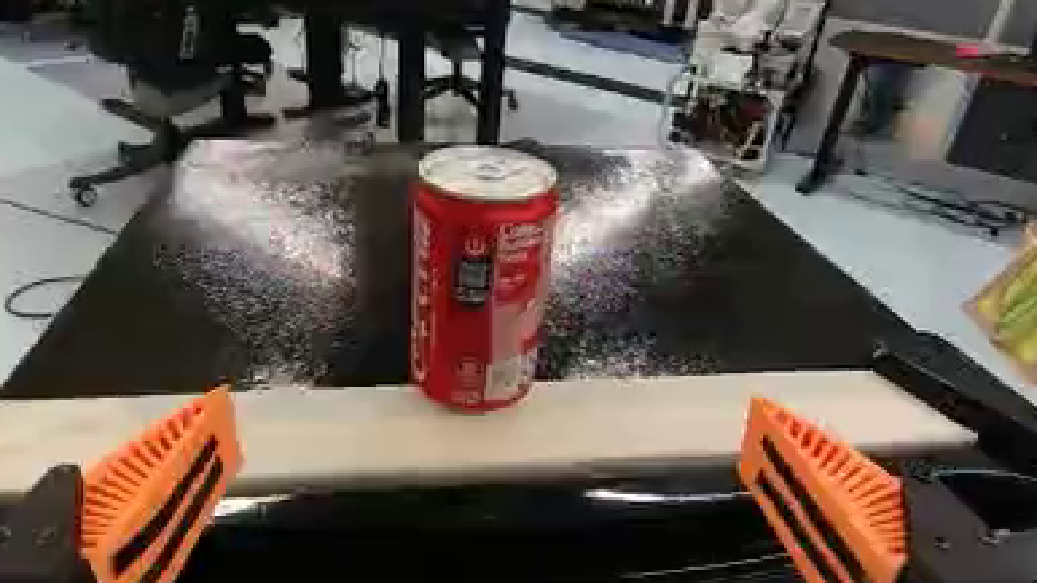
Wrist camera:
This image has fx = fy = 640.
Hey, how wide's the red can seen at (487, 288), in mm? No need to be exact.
56mm.
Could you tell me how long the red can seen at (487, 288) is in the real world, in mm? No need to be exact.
113mm.
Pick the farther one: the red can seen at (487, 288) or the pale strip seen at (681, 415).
The pale strip.
